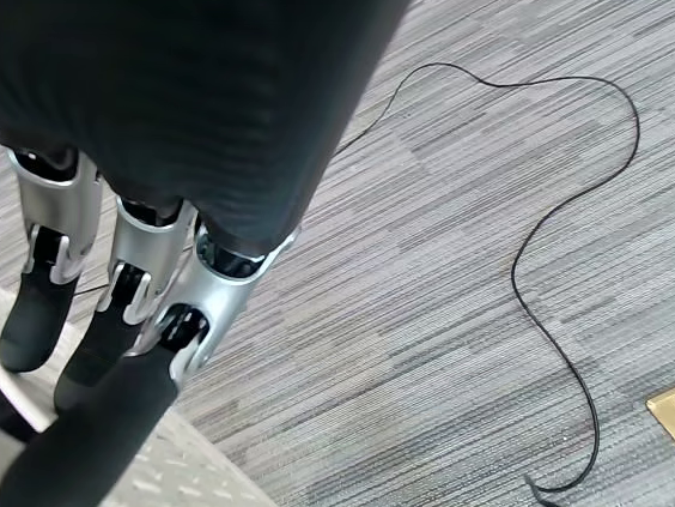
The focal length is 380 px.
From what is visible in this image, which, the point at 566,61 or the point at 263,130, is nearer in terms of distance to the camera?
the point at 263,130

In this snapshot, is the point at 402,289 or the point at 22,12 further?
the point at 402,289

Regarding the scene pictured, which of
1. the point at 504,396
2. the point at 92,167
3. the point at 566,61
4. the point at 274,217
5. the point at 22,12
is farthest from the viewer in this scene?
the point at 566,61

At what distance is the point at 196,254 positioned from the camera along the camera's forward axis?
0.089m

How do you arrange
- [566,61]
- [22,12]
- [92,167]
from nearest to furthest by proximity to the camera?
[22,12] < [92,167] < [566,61]

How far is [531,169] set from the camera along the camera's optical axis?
848mm

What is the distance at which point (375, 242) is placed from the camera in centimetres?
87.1

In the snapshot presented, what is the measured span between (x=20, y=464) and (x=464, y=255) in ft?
2.551

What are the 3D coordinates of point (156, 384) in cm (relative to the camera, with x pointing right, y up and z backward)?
(-4.1, -3.0, -8.4)

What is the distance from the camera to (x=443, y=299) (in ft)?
2.407

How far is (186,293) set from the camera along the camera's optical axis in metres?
0.091

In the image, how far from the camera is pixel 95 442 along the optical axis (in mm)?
73

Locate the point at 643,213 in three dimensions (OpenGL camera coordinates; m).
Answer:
(0.560, 0.071, -0.713)

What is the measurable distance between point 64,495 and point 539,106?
44.10 inches

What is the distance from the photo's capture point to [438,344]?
686mm

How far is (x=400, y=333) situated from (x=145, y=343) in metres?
0.665

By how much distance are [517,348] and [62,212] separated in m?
0.682

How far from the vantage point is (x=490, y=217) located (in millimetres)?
813

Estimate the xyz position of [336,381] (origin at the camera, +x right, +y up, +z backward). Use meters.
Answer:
(-0.001, -0.241, -0.698)

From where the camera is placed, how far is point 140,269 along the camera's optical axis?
0.394 ft

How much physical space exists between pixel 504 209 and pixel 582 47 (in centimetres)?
54.2

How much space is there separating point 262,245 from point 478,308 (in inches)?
27.34
